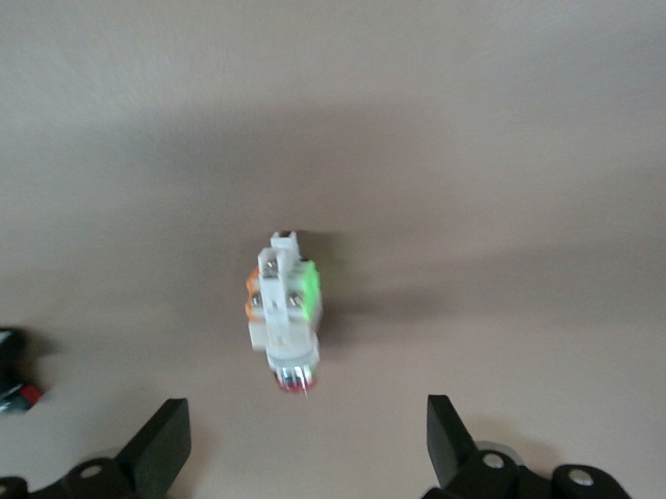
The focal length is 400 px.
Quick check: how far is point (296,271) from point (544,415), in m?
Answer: Point (296,271) and point (544,415) are 0.176 m apart.
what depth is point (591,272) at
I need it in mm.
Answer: The distance from the camera to point (591,272) is 200 mm.
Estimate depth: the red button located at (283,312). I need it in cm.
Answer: The range from the camera to the red button located at (283,312) is 18.8 cm.
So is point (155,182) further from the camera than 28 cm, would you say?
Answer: nope
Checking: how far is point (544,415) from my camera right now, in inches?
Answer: Point (544,415) appears at a camera distance of 9.5 in.
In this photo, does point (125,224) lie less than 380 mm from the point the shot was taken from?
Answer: yep
